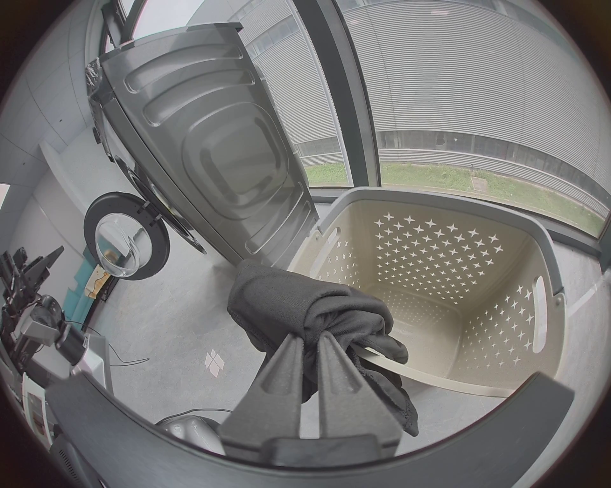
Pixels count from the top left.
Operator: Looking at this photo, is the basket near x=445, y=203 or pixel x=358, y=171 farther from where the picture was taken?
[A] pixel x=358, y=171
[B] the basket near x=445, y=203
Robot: [A] pixel x=358, y=171
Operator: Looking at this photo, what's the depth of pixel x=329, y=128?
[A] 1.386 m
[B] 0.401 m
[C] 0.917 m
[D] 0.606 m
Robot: [D] 0.606 m
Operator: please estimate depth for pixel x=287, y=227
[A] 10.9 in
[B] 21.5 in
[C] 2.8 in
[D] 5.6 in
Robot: [B] 21.5 in
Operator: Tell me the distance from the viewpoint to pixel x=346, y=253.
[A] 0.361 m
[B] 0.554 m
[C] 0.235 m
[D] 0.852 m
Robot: [A] 0.361 m
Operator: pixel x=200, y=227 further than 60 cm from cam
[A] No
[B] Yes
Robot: [A] No
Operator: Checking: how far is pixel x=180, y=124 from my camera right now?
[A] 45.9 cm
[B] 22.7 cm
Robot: [B] 22.7 cm
